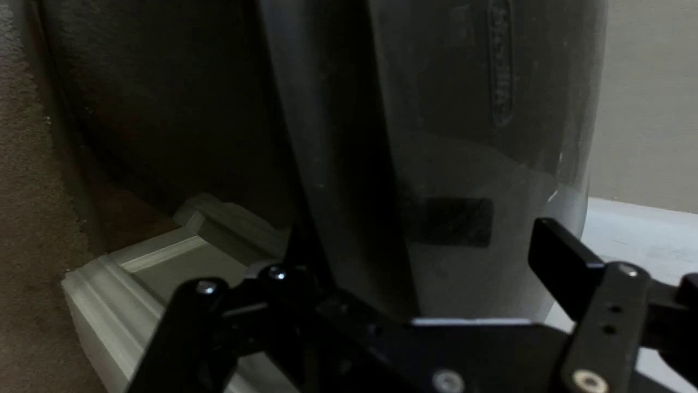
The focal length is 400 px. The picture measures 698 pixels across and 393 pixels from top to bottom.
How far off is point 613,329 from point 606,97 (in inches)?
23.30

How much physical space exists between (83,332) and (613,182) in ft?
2.48

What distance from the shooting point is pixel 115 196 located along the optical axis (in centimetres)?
56.7

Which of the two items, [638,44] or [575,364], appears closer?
[575,364]

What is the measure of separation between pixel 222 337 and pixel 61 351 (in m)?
0.58

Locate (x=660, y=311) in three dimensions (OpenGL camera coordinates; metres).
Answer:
(0.086, -0.032, -0.111)

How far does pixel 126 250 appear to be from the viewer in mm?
570

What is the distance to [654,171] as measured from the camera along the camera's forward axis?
567 mm

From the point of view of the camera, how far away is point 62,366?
0.54m

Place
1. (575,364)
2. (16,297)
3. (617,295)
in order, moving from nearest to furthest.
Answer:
(575,364) < (617,295) < (16,297)

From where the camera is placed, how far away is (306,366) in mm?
99

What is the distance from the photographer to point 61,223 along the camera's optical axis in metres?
0.52

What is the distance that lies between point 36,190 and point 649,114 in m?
0.80

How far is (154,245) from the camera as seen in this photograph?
1.866 feet

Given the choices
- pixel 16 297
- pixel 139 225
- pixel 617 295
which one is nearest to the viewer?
pixel 617 295

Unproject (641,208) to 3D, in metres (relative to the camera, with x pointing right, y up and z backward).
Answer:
(0.418, -0.016, -0.574)

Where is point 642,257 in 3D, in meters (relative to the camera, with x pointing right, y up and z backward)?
(0.340, -0.070, -0.466)

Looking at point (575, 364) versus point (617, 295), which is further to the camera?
point (617, 295)

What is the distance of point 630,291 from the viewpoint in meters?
0.10

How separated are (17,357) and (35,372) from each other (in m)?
0.03

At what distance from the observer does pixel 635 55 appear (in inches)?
20.71

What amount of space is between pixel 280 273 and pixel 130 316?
0.39 metres

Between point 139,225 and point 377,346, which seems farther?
point 139,225
